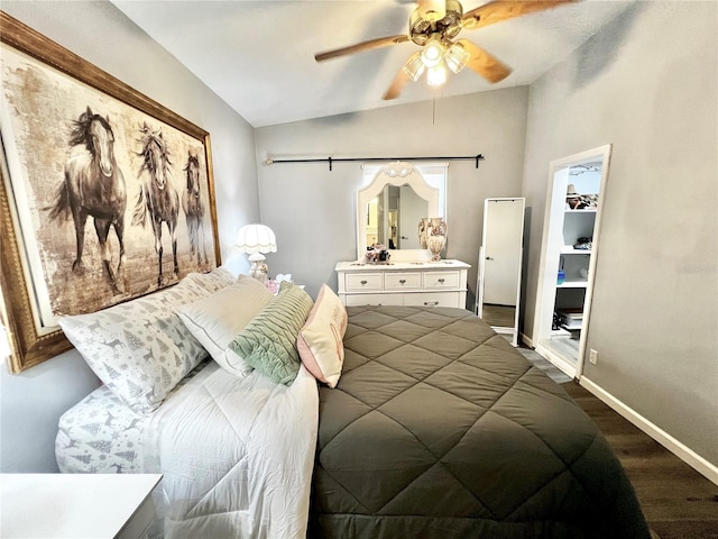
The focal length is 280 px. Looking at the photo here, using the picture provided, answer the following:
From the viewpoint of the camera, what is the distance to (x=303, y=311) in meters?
1.50

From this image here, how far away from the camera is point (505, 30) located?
6.54 feet

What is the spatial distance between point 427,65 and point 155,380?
191cm

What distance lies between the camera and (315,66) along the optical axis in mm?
2088

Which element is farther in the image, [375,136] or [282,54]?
[375,136]

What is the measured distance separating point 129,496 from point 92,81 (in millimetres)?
1540

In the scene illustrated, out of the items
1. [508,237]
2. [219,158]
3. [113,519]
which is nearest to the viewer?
[113,519]

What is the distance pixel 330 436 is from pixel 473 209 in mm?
2949

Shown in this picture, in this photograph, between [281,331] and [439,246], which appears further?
[439,246]

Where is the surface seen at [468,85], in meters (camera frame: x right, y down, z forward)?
(1.09, -1.83, 2.82)

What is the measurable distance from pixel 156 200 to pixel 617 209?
2.98 m

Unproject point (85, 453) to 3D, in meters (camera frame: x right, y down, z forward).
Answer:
(-0.93, 0.62, 0.96)

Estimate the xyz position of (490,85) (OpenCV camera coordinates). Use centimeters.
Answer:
(136, -189, 291)

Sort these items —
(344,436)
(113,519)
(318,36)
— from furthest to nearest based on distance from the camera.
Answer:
(318,36) > (344,436) > (113,519)

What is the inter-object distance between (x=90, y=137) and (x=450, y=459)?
1.85 meters

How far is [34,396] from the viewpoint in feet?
3.19

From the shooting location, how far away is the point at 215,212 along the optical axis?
2217 millimetres

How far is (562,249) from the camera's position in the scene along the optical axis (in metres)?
3.01

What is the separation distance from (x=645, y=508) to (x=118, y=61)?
129 inches

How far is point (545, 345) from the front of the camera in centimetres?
288

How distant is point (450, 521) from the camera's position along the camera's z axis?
912 millimetres

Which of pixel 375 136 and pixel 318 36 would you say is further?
pixel 375 136

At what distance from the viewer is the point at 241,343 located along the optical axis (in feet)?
3.50
